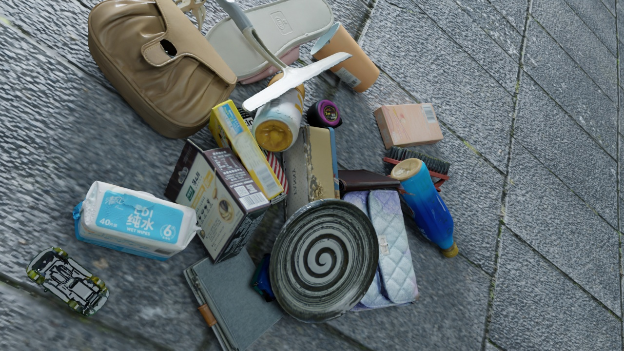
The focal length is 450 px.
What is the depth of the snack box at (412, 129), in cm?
92.0
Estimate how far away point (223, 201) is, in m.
0.55
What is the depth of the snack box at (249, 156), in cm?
61.2
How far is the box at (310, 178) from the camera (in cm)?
70.2
